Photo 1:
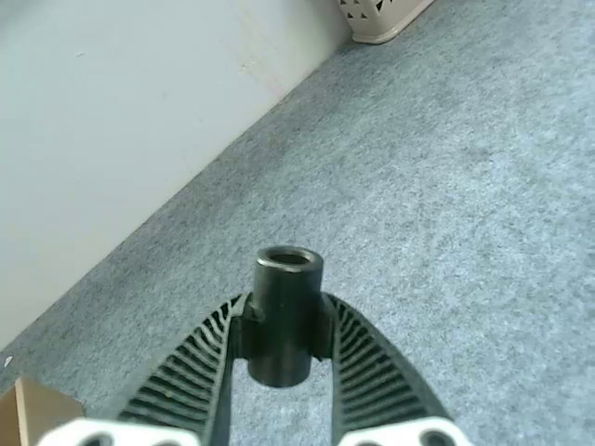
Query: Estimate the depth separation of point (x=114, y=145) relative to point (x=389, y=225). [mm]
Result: 142
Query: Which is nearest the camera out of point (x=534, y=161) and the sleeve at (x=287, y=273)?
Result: sleeve at (x=287, y=273)
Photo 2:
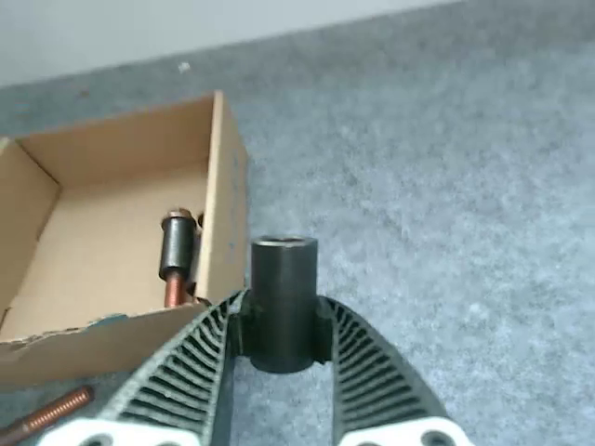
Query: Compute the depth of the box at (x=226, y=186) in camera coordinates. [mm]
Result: 226
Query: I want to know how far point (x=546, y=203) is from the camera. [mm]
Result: 224
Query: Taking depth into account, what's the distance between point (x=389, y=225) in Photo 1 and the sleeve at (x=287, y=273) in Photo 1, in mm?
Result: 174
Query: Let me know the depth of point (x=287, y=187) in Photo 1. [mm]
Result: 357
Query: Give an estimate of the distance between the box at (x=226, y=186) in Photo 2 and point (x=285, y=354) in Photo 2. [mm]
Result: 133
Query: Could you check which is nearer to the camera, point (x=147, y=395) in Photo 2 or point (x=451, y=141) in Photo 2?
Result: point (x=147, y=395) in Photo 2
